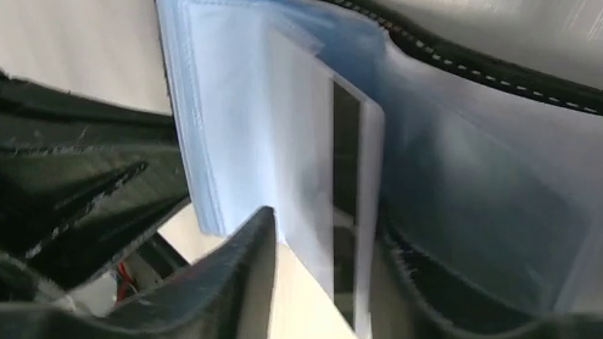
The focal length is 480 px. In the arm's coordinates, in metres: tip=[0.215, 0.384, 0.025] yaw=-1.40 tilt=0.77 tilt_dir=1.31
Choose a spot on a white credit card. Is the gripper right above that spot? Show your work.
White credit card: pixel (319, 160)
Going straight down, the gripper lands at: (321, 215)
Gap right in the image ~ 0.007 m
Gap up in the image ~ 0.027 m
Image right, in the arm's axes = (cos(yaw), sin(yaw)) = (cos(-1.40), sin(-1.40)) = (0.170, -0.985)
Image up, in the arm's axes = (-sin(yaw), cos(yaw)) = (0.985, 0.170)
Move = gap right * image right + gap up * image up = 0.007 * (0.170, -0.985) + 0.027 * (0.985, 0.170) = (0.028, -0.002) m
New position = tip + move = (0.215, 0.384) + (0.028, -0.002) = (0.243, 0.382) m
Distance to move = sqrt(0.028**2 + (-0.002)**2) = 0.028 m
Lined up (within 0.02 m)? 0.028 >= 0.02, so no
